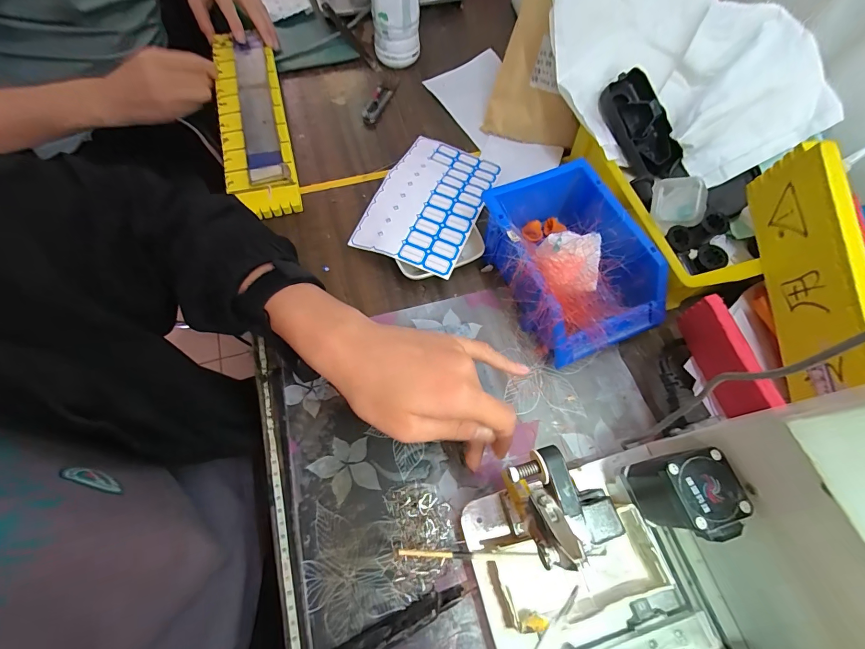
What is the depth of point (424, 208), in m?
0.43
